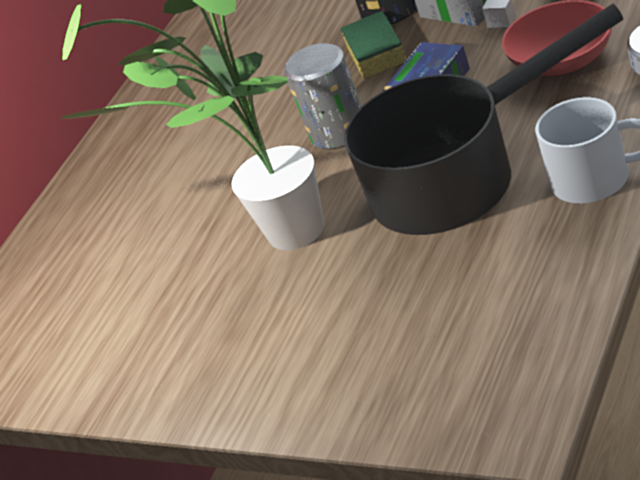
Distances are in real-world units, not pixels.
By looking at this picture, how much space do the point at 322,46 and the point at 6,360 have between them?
523 millimetres

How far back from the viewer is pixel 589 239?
1.572 meters

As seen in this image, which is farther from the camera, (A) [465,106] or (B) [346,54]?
(B) [346,54]

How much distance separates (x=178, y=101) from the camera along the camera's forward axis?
204.3 cm

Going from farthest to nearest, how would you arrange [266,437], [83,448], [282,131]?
[282,131], [83,448], [266,437]

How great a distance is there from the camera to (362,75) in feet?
6.358

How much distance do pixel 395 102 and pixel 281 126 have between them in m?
0.224

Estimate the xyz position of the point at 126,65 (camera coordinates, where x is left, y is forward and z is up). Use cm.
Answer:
(20.0, 157.0, 18.1)

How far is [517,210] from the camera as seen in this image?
1645 millimetres

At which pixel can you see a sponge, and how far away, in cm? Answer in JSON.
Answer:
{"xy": [373, 44], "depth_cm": 193.7}

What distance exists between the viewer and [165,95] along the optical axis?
2.066 metres

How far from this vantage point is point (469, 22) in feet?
6.427

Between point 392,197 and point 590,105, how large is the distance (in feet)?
0.769

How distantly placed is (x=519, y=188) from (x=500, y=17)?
1.114 ft

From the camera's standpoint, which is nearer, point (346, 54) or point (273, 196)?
point (273, 196)

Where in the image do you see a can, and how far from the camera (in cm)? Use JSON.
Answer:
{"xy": [323, 93], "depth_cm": 178.8}

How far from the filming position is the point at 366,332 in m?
1.568

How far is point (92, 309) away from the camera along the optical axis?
5.723 ft

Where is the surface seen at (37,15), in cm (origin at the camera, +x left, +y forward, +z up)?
(36.4, 195.7, 28.9)
